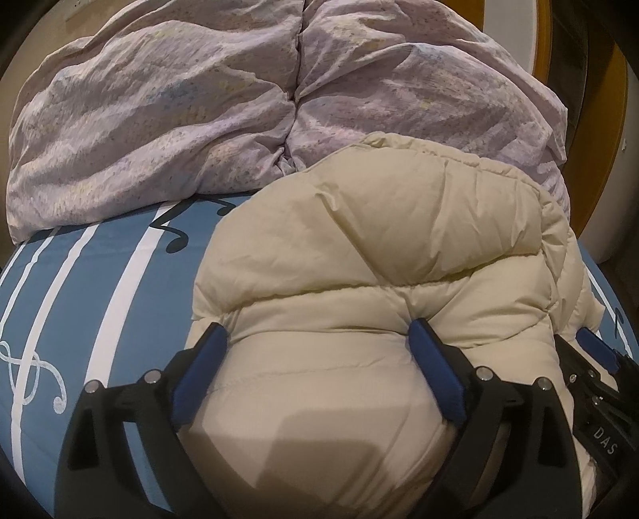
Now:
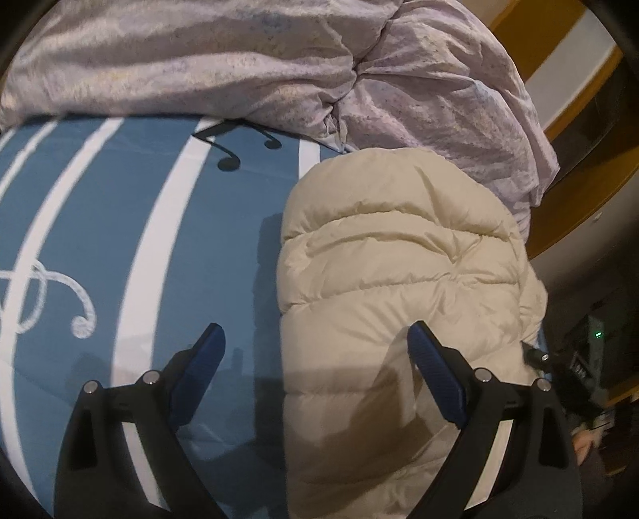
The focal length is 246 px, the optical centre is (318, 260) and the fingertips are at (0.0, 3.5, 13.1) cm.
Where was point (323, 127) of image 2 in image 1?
[277, 172]
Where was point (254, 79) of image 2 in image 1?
[182, 153]
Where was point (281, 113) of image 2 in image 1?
[224, 175]
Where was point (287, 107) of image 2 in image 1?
[227, 167]
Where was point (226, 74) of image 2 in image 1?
[159, 158]
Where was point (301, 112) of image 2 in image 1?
[242, 166]
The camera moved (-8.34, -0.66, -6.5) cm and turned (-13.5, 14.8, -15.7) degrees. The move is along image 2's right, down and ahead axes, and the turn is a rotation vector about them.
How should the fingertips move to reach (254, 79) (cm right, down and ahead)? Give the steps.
In image 1: (182, 153)
Lens distortion: too large to triangulate
Estimated depth ≈ 21.2 cm
Right of the camera ≈ -7.1 cm
Down from the camera ≈ -20.1 cm
Offset = (right, down, depth) - fingertips = (-7.1, -20.1, 21.2) - (0.0, 3.5, 13.1) = (-7.1, -23.6, 8.1) cm
Would the fingertips close on that exact spot? no
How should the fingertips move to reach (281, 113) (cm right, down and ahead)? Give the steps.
In image 1: (224, 175)
Lens distortion: significant, but it mostly cancels in the depth
Corrected for the turn = (224, 175) rotated by (13.5, -14.8, 15.7) degrees = (166, 43)
Disparity in x = 166 - 281 = -115 px
Pixels from centre = 166 - 318 = -152 px
Depth = (focal length × move right - pixels from centre × move ahead) / disparity = (246 × (-8.34) - (-152) × (-6.5)) / (-115) = (-2051.64 - 988) / (-115) = -3039.64 / (-115) = 26.4 cm
Right of the camera ≈ -4.6 cm
Down from the camera ≈ -18.3 cm
Offset = (right, down, depth) - fingertips = (-4.6, -18.3, 26.4) - (0.0, 3.5, 13.1) = (-4.6, -21.8, 13.3) cm
Would the fingertips close on that exact spot? no
